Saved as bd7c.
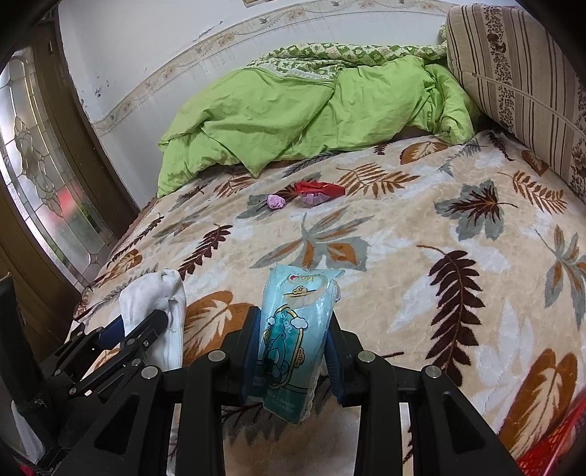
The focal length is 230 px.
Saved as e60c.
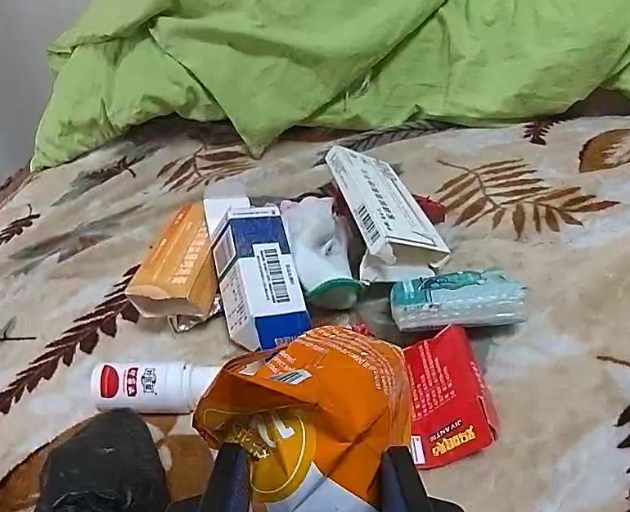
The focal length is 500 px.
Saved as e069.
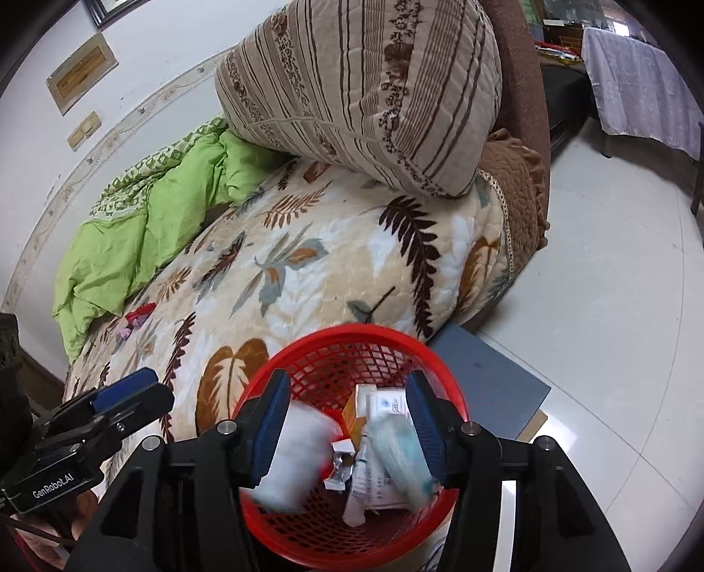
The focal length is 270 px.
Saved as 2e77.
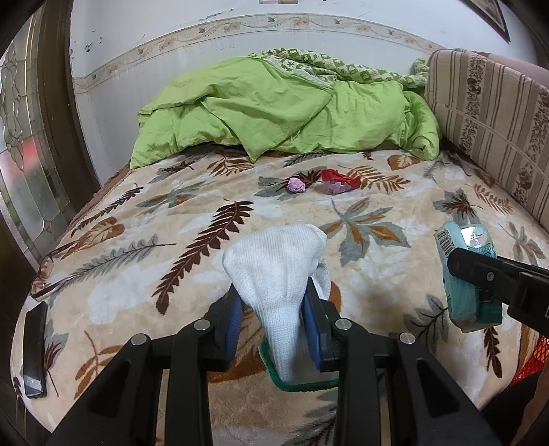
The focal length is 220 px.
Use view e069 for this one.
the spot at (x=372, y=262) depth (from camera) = 30.8 centimeters
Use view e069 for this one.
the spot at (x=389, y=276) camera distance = 29.6 centimeters
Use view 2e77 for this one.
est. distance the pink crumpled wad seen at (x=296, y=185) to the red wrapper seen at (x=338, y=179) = 7.8 centimeters
